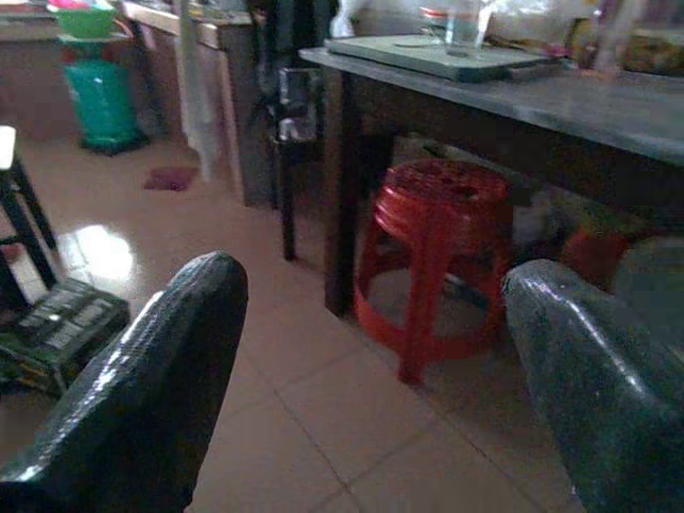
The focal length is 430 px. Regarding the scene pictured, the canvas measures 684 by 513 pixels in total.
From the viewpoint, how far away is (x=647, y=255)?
929mm

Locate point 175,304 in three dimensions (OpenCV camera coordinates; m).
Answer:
(-0.029, 0.009, 0.074)

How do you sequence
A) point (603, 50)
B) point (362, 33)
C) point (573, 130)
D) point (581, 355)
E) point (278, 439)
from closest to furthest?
1. point (581, 355)
2. point (573, 130)
3. point (603, 50)
4. point (278, 439)
5. point (362, 33)

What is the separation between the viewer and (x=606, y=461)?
0.216 feet

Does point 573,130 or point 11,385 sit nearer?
point 573,130

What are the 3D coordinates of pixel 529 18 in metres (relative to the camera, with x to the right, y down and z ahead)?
(0.335, -0.425, 0.781)

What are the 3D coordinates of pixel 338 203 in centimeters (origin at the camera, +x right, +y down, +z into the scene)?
(-1.3, -11.5, 99.4)

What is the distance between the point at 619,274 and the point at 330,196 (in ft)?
2.065

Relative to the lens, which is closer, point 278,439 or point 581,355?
point 581,355

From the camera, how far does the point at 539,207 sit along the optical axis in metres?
1.056

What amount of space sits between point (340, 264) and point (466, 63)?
0.573 meters

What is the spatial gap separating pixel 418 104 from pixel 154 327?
2.293 ft

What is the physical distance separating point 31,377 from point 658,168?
47.20 inches

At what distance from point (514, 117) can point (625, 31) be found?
360 millimetres

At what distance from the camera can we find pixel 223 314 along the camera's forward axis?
85 millimetres

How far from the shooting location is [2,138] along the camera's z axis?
1213mm

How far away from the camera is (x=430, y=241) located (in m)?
0.832

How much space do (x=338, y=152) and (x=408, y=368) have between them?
503 mm

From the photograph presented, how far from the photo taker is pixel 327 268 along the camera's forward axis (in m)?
1.130

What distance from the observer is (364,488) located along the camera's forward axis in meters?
0.822

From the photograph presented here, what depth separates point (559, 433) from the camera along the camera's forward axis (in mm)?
78

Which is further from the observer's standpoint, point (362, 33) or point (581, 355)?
point (362, 33)

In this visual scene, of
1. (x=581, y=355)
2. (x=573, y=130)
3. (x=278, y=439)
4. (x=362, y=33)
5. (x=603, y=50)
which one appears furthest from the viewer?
(x=362, y=33)
